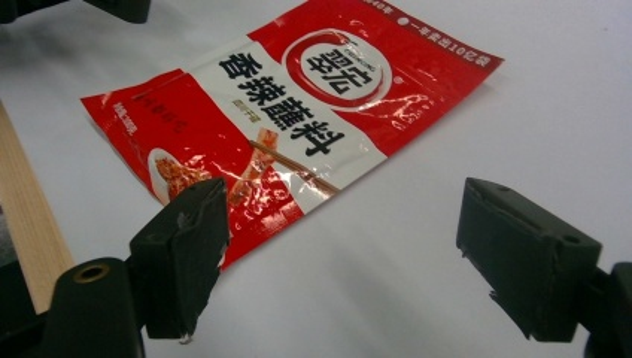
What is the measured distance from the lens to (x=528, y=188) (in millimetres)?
177

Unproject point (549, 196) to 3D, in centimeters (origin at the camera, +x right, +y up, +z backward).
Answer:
(12.7, -1.0, -17.4)

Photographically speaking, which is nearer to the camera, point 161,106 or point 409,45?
point 161,106

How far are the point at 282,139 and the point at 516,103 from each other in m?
0.153

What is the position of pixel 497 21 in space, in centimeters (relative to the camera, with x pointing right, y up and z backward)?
(14.3, 12.4, -25.4)

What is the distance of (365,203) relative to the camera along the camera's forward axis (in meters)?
0.177

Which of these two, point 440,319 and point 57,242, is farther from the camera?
point 57,242

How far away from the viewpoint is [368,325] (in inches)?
5.71

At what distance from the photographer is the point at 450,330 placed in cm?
14.3

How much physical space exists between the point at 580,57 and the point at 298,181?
22.2 cm

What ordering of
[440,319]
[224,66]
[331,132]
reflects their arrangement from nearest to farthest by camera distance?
[440,319] < [331,132] < [224,66]

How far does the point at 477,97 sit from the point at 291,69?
0.418ft

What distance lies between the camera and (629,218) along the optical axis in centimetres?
16.5

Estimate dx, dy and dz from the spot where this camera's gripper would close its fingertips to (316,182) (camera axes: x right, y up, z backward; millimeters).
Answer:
(-8, 4, -63)

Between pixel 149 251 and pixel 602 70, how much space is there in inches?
11.47

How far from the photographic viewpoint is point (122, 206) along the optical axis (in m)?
0.184

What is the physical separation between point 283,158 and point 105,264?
0.393 ft

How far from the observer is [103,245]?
0.172 meters

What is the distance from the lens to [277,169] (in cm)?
17.4

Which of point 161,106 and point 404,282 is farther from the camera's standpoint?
point 161,106

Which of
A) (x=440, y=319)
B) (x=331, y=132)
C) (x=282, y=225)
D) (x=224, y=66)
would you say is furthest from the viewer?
(x=224, y=66)

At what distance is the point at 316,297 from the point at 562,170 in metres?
0.154

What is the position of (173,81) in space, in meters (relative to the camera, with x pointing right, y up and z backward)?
(-0.096, 0.066, -0.217)

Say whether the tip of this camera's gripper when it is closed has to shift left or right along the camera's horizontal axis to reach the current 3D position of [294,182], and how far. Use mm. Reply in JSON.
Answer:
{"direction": "left", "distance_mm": 20}

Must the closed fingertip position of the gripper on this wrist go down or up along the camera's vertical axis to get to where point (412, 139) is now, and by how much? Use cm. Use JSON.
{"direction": "up", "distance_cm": 3.0}

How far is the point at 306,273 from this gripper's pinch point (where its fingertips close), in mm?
63

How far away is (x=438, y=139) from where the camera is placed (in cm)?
19.7
